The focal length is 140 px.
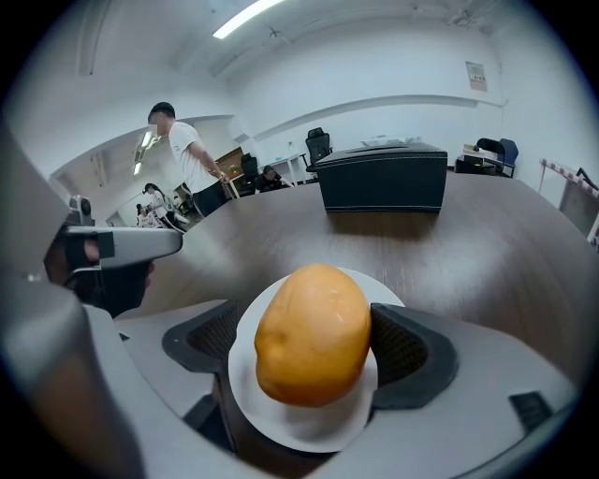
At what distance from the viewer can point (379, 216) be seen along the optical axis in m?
0.215

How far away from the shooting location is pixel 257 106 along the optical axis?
2679mm

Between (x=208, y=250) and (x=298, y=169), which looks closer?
(x=208, y=250)

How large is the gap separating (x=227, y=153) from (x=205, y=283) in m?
4.924

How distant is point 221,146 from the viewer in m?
3.745

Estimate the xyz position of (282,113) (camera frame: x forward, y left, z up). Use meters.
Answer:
(2.672, 0.409, 2.779)

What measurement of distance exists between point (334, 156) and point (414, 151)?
13.2cm

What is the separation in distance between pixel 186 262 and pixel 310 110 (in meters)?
3.528

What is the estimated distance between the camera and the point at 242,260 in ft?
0.776

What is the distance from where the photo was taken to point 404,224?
0.180 meters

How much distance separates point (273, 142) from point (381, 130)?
251.4 centimetres

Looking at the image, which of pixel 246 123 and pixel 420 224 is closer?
pixel 420 224

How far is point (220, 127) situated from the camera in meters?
3.351

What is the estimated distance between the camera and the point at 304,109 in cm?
249.4

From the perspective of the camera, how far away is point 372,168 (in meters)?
0.191

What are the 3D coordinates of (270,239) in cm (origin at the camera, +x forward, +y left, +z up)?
(26.7, 5.7, -0.9)

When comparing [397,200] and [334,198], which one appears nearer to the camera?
[397,200]
